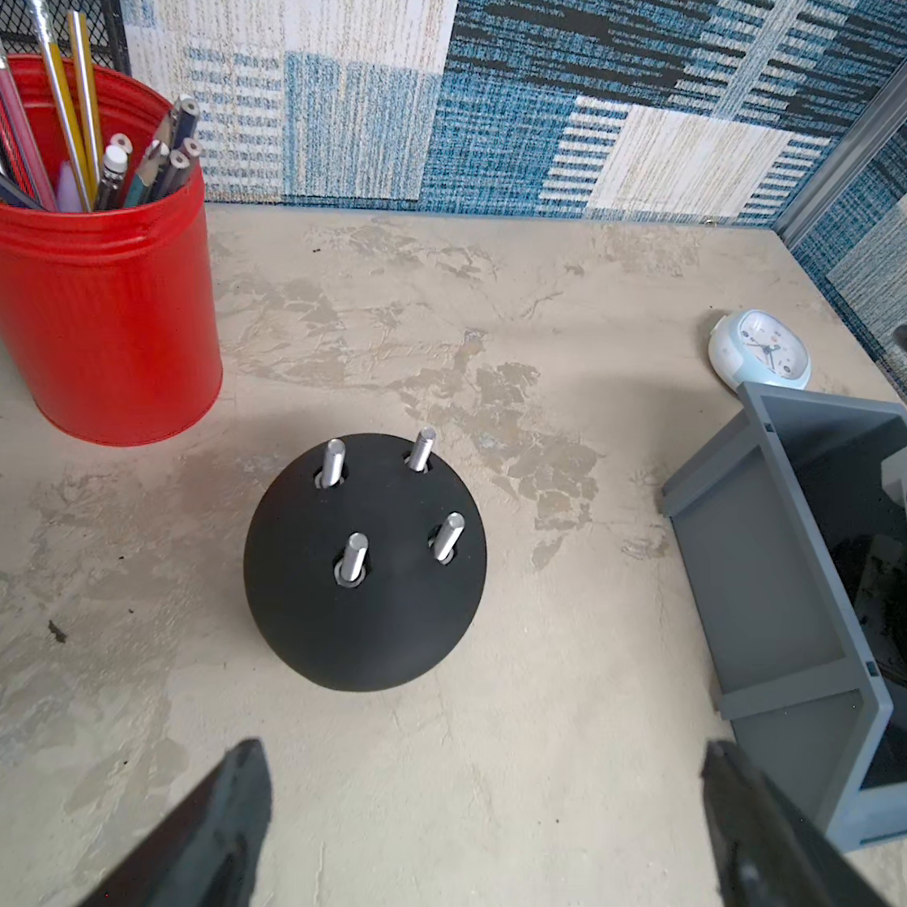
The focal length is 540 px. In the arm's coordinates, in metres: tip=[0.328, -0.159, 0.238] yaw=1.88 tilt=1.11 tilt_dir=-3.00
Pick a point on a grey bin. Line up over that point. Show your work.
Grey bin: pixel (822, 744)
Going straight down, the gripper lands at: (355, 837)
Gap right in the image: about 0.242 m
Gap up in the image: about 0.039 m
Image right, in the arm's axes = (cos(yaw), sin(yaw)) = (cos(1.88), sin(1.88)) = (-0.304, 0.953)
Image up, in the arm's axes = (-sin(yaw), cos(yaw)) = (-0.953, -0.304)
Move = gap right * image right + gap up * image up = 0.242 * (-0.304, 0.953) + 0.039 * (-0.953, -0.304) = (-0.111, 0.219) m
New position = tip + move = (0.328, -0.159) + (-0.111, 0.219) = (0.217, 0.060) m
Length of the move = sqrt((-0.111)^2 + 0.219^2) = 0.246 m
Lined up before the move (within 0.02 m)? 0.246 >= 0.02, so no
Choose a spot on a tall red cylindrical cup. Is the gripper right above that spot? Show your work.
Tall red cylindrical cup: pixel (92, 288)
Going straight down, the gripper lands at: (355, 837)
Gap right in the image: about -0.151 m
Gap up in the image: about 0.182 m
Image right, in the arm's axes = (cos(yaw), sin(yaw)) = (cos(1.88), sin(1.88)) = (-0.304, 0.953)
Image up, in the arm's axes = (-sin(yaw), cos(yaw)) = (-0.953, -0.304)
Move = gap right * image right + gap up * image up = -0.151 * (-0.304, 0.953) + 0.182 * (-0.953, -0.304) = (-0.128, -0.199) m
New position = tip + move = (0.328, -0.159) + (-0.128, -0.199) = (0.200, -0.358) m
Length of the move = sqrt((-0.128)^2 + (-0.199)^2) = 0.237 m
Lined up (within 0.02 m)? 0.237 >= 0.02, so no
